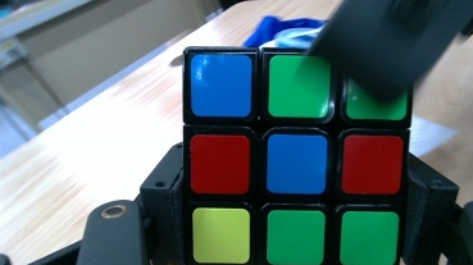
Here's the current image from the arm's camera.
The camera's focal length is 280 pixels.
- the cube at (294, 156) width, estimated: 0.7 inches
